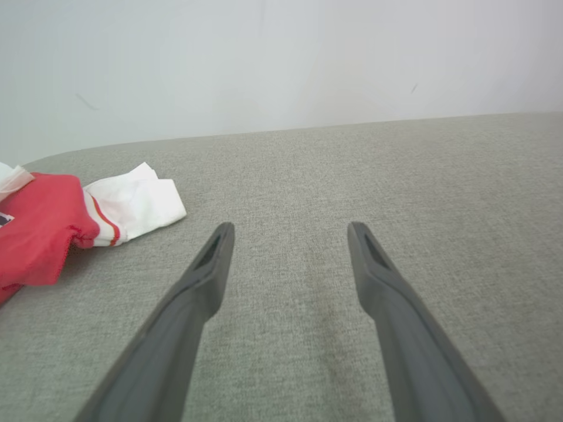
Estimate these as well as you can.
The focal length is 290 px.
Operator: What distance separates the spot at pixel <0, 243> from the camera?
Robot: 5.7 in
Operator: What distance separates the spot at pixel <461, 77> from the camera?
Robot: 18.6 in
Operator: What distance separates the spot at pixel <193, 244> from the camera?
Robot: 6.9 in
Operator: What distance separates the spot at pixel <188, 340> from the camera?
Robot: 2.8 in
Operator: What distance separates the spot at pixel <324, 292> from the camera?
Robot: 5.6 in
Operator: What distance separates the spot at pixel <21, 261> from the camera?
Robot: 5.4 in
